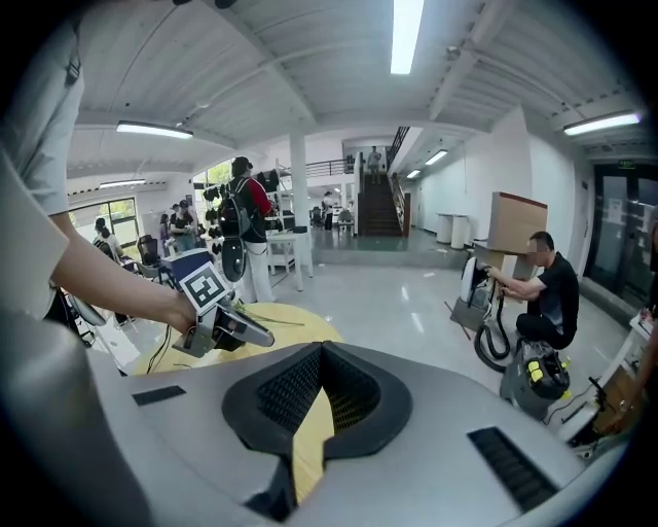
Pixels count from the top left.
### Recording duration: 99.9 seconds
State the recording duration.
The recording duration is 99.9 seconds.

### which one is more distant the surface at (343, 121) or the staircase at (377, 216)
the staircase at (377, 216)

### Please report the distance between the lens and the surface at (429, 321). (in feet) A rough figure will do.
5 feet

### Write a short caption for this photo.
A gripper's fisheye view of people at work in a bright, open indoor space.

### Are the camera and the surface at (387, 269) separated by more than 5 feet? Write 1 for yes and 0 for no.
1

### i need the depth for the surface at (426, 276)
(in feet) A rough figure will do.
8 feet

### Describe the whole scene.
A wide fisheye view shows a bright, white indoor workspace with a pale floor and ceiling lights. Several people are standing, sitting or crouching around the room, and a staircase rises in the background. A grey gripper with dark textured fingers fills the foreground.

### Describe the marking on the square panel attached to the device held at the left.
It has a black-and-white blocky pattern, like a fiducial marker.

